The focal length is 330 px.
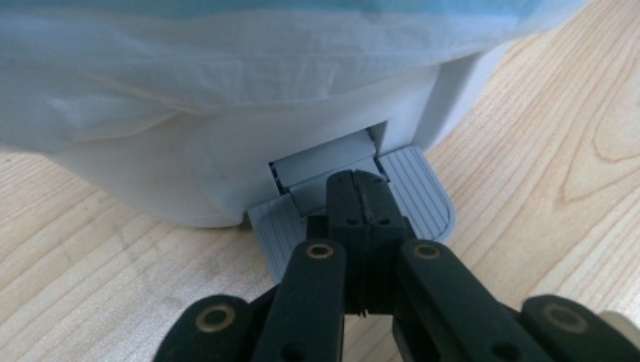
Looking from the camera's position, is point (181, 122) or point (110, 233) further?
point (110, 233)

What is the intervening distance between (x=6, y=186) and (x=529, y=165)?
0.691 ft

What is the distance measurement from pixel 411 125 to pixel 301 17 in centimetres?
7.8

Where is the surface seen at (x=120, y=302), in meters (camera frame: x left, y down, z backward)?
(0.069, 0.041, -0.111)

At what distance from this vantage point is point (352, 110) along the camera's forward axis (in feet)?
0.29

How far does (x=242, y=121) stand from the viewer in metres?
0.07

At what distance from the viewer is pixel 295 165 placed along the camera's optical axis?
9.7 centimetres

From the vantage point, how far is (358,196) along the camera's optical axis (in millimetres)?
84

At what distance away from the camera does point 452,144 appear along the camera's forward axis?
13.3 centimetres

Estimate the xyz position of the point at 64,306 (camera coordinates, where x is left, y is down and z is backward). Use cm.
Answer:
(8.8, 4.3, -11.1)

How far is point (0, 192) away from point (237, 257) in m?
0.10

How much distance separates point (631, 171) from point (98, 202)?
20.8 cm

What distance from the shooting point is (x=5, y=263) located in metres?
0.12

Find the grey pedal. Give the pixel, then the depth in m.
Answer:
[423,198], 0.098 m

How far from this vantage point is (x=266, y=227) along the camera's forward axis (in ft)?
0.31

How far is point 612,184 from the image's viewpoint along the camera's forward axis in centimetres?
12.3

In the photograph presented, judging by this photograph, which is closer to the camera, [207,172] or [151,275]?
[207,172]
